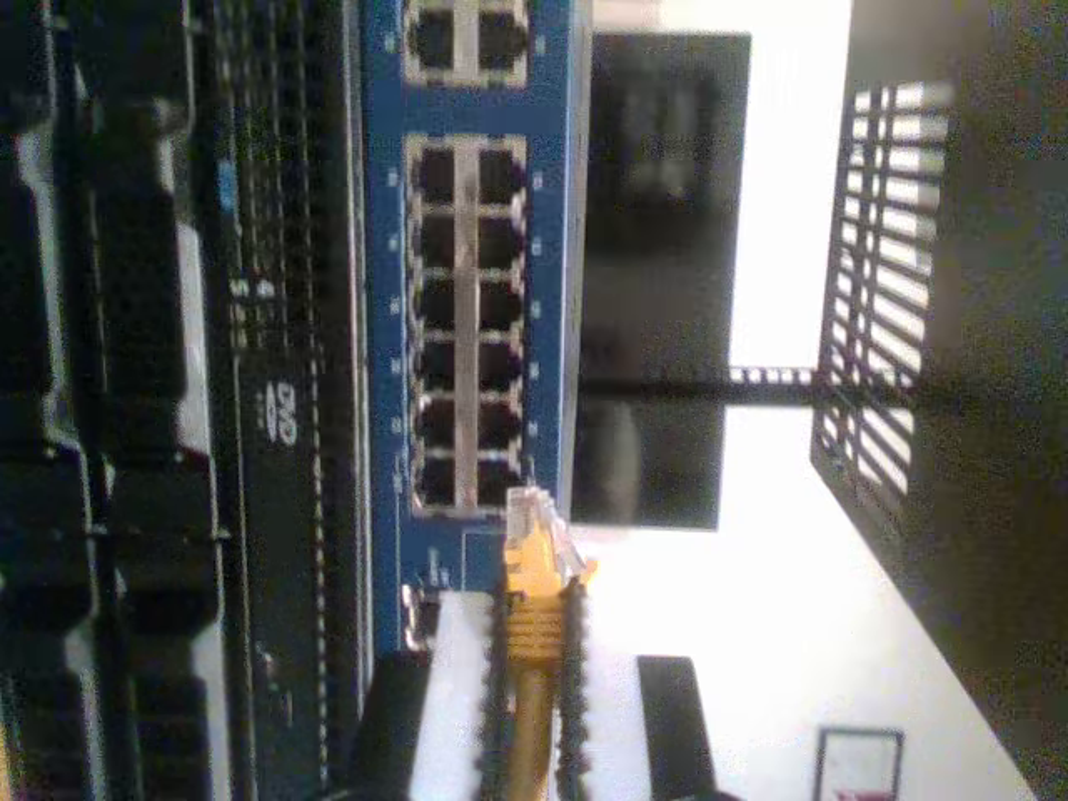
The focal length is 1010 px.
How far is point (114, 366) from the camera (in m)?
0.22
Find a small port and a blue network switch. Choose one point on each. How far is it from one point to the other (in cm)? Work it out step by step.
Small port: pixel (498, 171), depth: about 21.8 cm
Blue network switch: pixel (476, 84), depth: about 21.3 cm
Gap across the image: about 1.8 cm
Depth gap = 21.8 - 21.3 = 0.5 cm
Straight-line distance = sqrt(gap across the image^2 + depth gap^2) = sqrt(1.8^2 + 0.5^2) = 1.9 cm
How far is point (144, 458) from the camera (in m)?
0.22
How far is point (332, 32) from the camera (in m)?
0.21
